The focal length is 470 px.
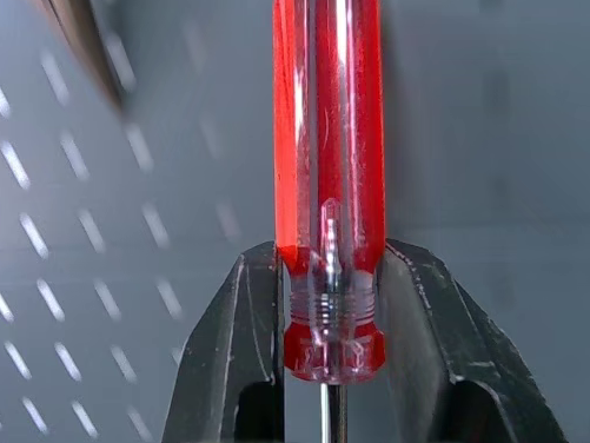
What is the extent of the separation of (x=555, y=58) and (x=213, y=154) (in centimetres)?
8.5

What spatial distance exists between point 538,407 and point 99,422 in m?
0.150

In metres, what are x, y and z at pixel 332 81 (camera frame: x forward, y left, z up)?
(0.093, -0.007, 0.028)

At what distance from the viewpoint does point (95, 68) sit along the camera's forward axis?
0.399 feet

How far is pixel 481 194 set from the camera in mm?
112

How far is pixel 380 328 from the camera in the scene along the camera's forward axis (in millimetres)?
99

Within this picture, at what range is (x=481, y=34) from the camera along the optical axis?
0.337ft

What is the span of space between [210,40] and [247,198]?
4.2cm

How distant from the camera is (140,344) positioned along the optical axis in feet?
0.490

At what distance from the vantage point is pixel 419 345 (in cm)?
7.2

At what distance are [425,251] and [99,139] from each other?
0.098 m

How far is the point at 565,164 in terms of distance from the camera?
0.105m

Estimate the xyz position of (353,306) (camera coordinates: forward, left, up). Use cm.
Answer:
(9.3, -1.2, -1.7)

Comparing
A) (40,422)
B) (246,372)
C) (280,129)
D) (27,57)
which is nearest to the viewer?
(246,372)

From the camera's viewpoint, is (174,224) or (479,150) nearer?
(479,150)

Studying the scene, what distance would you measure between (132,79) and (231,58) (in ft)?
0.099

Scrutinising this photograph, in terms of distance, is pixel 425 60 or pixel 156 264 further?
pixel 156 264

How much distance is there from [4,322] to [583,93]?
7.43 inches

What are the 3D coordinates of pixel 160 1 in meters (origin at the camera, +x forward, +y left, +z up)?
(0.120, 0.035, 0.058)

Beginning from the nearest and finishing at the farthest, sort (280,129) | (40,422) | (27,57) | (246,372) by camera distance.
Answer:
(246,372) → (280,129) → (27,57) → (40,422)

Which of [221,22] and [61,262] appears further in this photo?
[61,262]

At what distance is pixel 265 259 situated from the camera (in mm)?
94

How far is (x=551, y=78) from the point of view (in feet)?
0.332
